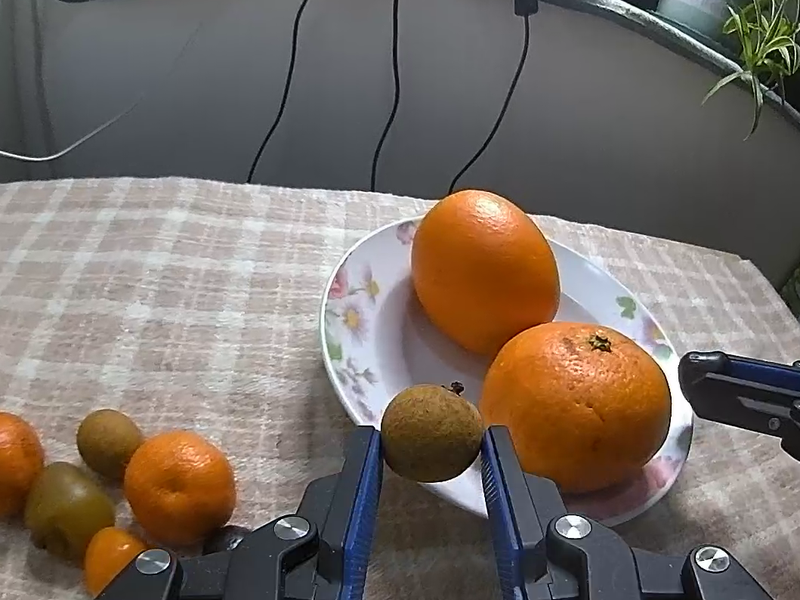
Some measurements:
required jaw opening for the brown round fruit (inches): 1
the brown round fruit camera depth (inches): 4
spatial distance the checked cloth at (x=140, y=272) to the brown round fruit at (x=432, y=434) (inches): 7
